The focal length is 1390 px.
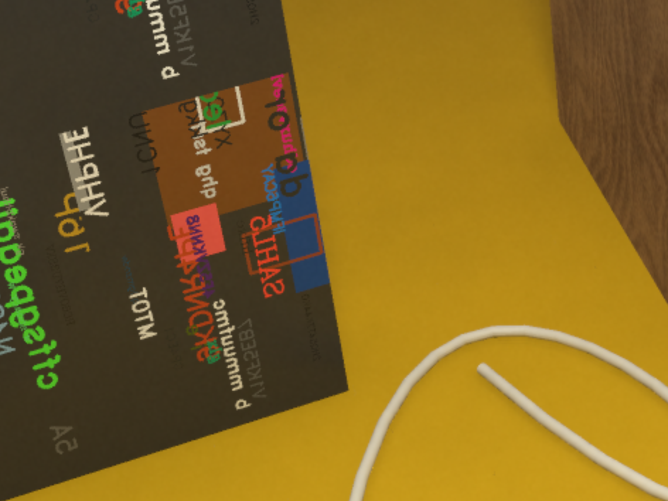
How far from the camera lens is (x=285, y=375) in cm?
60.2

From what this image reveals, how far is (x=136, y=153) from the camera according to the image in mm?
538

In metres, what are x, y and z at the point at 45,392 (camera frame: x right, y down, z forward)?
(-0.118, 0.058, 0.567)

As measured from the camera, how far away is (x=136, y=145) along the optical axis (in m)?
0.536

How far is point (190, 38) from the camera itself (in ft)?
1.726

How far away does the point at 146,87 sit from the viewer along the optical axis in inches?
20.79

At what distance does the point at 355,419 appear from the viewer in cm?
59.7

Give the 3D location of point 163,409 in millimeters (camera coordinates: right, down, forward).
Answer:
(-72, 67, 589)

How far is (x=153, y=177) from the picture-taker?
544 millimetres

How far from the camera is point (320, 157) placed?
84.2 centimetres

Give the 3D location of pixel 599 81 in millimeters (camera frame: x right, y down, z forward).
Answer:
(134, -85, 706)

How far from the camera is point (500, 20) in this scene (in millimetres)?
1004
